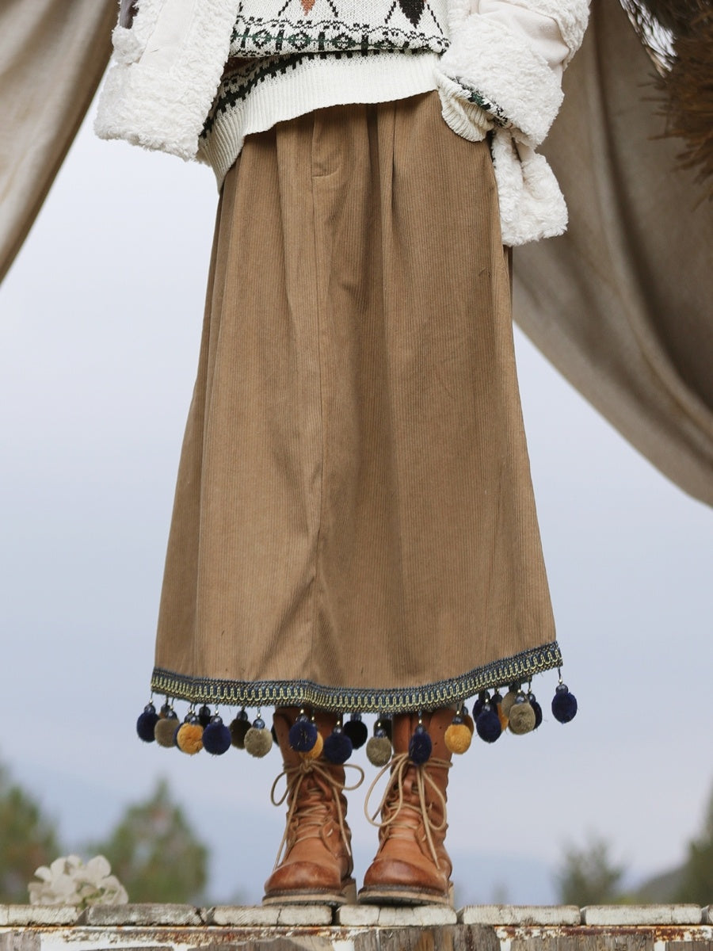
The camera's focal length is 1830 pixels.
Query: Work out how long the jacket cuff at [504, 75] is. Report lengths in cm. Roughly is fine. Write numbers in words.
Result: sixteen centimetres
